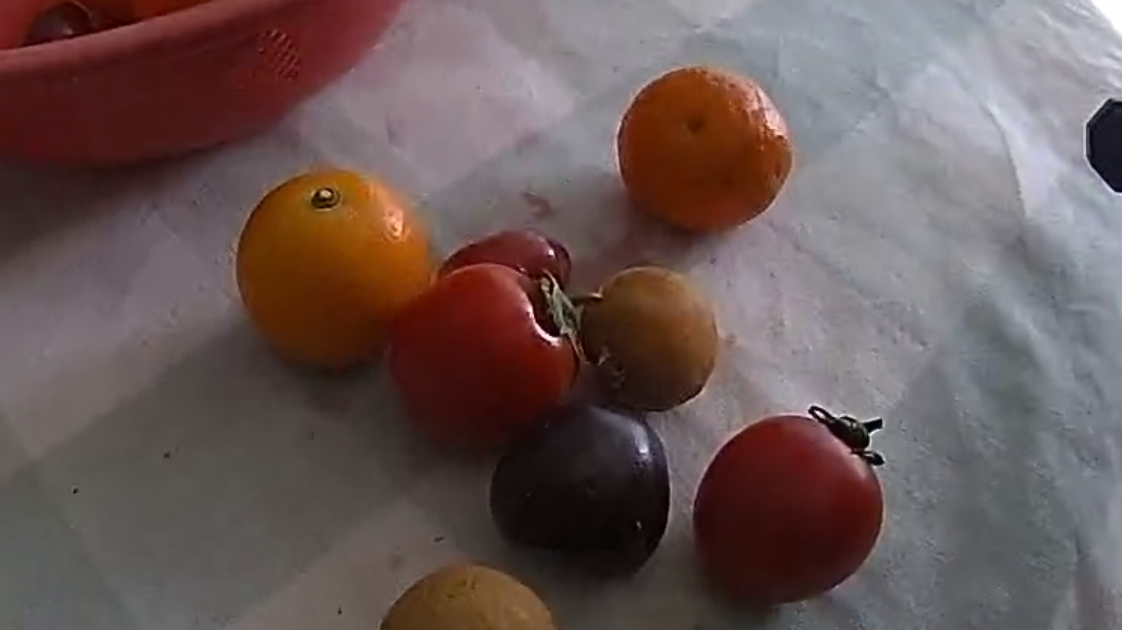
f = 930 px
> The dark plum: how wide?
Something like 29 millimetres.
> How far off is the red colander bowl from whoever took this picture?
The camera is 179 millimetres from the red colander bowl.
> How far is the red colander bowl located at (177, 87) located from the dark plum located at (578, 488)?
I get 114 millimetres.
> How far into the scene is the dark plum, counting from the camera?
Estimated at 146 millimetres.
